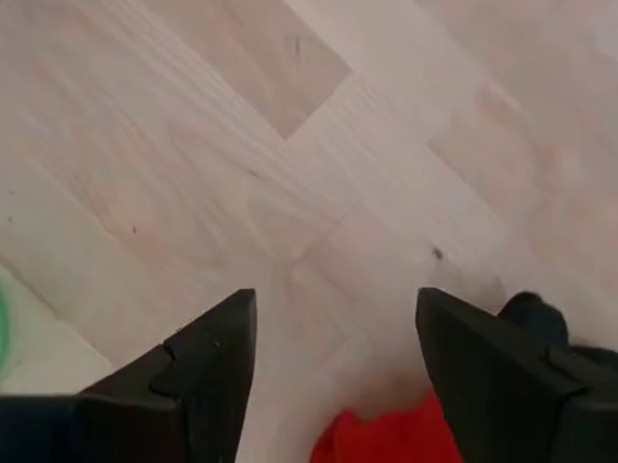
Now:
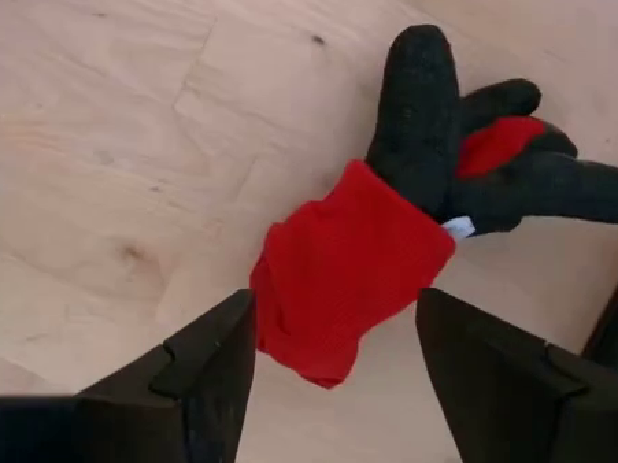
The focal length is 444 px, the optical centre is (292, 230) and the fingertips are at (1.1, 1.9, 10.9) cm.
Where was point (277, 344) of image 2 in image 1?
out of view
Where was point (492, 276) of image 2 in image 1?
out of view
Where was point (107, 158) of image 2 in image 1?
[214, 295]
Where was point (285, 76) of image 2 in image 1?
[398, 275]
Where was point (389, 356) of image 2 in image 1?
out of view
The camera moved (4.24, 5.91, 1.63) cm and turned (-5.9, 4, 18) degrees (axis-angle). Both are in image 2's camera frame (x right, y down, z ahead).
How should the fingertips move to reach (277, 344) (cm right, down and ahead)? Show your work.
In image 1: out of view, so can't triangulate
Depth by eye ≈ 18.0 cm
Right of the camera = (x - centre x) × depth / focal length = (277 - 292) × 18.0 / 444 = -0.6 cm
Down from the camera = (y - centre y) × depth / focal length = (344 - 230) × 18.0 / 444 = 4.6 cm
From the fingertips = (right, down, depth) - fingertips = (-0.6, 4.6, 18.0) - (1.1, 1.9, 10.9) = (-1.7, 2.7, 7.1) cm
Would the fingertips close on that exact spot? no
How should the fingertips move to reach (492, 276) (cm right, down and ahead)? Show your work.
In image 1: out of view, so can't triangulate
Depth by eye ≈ 23.2 cm
Right of the camera = (x - centre x) × depth / focal length = (492 - 292) × 23.2 / 444 = 10.5 cm
Down from the camera = (y - centre y) × depth / focal length = (276 - 230) × 23.2 / 444 = 2.4 cm
From the fingertips = (right, down, depth) - fingertips = (10.5, 2.4, 23.2) - (1.1, 1.9, 10.9) = (9.4, 0.5, 12.3) cm
Would the fingertips close on that exact spot? no
